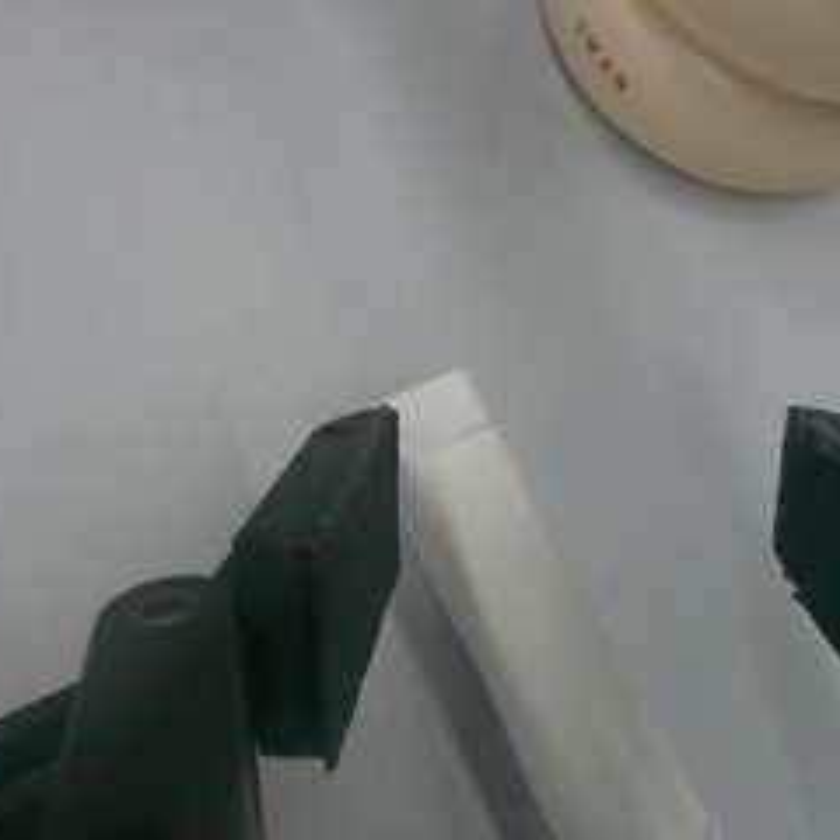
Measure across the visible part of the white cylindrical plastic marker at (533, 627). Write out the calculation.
True size ≈ 2.1 cm
Edges: (475, 660), (586, 599)
Size in the image = √((586 - 475)² + (660 - 599)²) = 127 px
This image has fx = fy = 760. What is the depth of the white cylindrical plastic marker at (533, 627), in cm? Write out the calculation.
Distance from the camera = focal length · true size / size in the image = 760 · 2.1 / 127 = 12.6 cm
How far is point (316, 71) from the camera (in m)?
0.17
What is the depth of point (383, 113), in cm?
16.7
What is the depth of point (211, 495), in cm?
13.6
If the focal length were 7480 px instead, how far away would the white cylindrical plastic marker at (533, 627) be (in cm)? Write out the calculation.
Distance from the camera = focal length · true size / size in the image = 7480 · 2.1 / 127 = 123.7 cm
